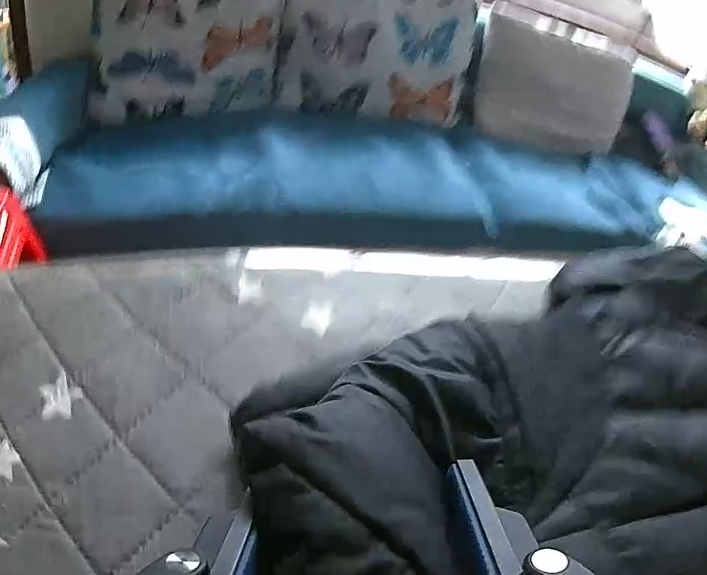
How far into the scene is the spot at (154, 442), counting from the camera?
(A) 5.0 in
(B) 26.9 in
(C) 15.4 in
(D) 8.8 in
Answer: (D) 8.8 in
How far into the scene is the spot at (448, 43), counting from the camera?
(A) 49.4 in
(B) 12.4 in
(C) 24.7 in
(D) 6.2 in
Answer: (A) 49.4 in
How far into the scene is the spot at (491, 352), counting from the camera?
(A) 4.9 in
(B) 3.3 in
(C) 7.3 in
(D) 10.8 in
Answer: (C) 7.3 in
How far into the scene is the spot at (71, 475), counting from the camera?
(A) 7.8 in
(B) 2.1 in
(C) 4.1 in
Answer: (A) 7.8 in
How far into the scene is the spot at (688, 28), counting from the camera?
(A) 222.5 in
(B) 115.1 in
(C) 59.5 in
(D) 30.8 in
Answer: (C) 59.5 in
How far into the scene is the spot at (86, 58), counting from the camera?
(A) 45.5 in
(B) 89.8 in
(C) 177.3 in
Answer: (A) 45.5 in
